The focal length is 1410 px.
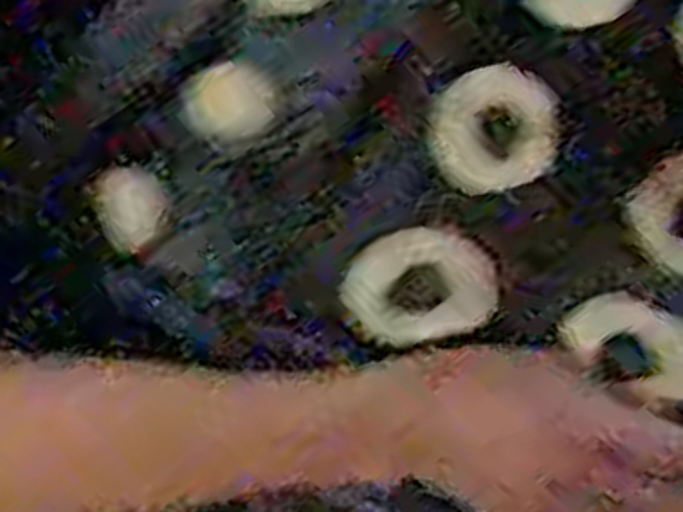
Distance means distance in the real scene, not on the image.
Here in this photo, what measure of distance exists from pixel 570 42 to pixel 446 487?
37.4 cm

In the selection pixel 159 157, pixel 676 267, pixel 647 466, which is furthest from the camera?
pixel 159 157

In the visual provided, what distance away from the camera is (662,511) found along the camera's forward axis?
649 millimetres

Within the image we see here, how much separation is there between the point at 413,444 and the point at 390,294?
14.2cm

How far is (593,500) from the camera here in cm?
65.2

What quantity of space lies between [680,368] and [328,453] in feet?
0.701

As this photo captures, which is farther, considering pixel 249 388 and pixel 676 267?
pixel 676 267

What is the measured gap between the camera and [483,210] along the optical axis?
31.72 inches

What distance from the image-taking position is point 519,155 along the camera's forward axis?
82.8cm

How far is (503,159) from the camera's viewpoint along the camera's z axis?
0.824 meters

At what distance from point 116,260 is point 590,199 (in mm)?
292

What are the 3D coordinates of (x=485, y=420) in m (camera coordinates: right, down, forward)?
(0.066, 0.076, 0.650)

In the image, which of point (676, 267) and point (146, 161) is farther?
point (146, 161)

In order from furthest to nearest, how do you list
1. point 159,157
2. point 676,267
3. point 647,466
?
point 159,157 > point 676,267 > point 647,466

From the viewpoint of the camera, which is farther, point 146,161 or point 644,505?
point 146,161

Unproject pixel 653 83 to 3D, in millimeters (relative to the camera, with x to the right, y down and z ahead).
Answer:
(200, -110, 893)

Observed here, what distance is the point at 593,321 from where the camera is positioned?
2.531 ft

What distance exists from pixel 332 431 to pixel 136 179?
27.8cm

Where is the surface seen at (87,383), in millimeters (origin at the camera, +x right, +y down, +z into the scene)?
(-117, 59, 668)

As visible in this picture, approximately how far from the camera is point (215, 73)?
0.882m

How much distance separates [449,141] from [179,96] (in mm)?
174

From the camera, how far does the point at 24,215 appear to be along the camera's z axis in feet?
2.920

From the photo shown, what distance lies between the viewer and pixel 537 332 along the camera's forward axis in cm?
77.8
